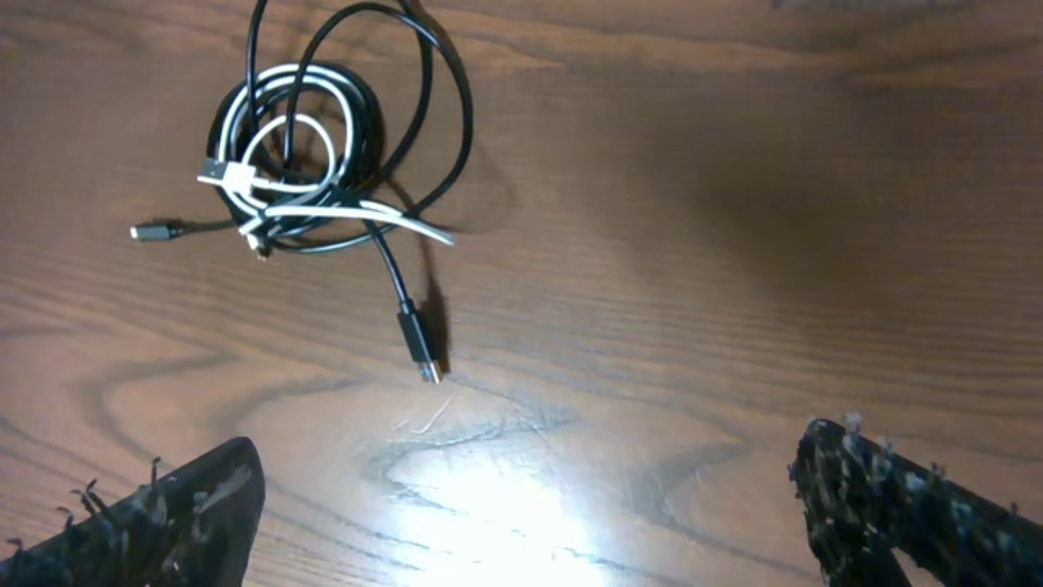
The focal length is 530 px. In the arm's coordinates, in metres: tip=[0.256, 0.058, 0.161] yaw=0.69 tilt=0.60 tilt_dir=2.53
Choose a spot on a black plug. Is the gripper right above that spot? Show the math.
Black plug: pixel (421, 346)
Going straight down, the gripper lands at: (579, 412)
Error right in the image ≈ -0.079 m
Error up in the image ≈ 0.032 m
Image right, in the arm's axes = (cos(yaw), sin(yaw)) = (cos(0.69), sin(0.69)) = (0.771, 0.637)
Image up, in the arm's axes = (-sin(yaw), cos(yaw)) = (-0.637, 0.771)
Move = error right × image right + error up × image up = -0.079 × (0.771, 0.637) + 0.032 × (-0.637, 0.771) = (-0.081, -0.026) m
Goal = tip + move = (0.256, 0.058) + (-0.081, -0.026) = (0.175, 0.032) m
Distance to move = √((-0.081)² + (-0.026)²) = 0.085 m
Lined up (within 0.02 m)? 0.085 ≥ 0.02, so no
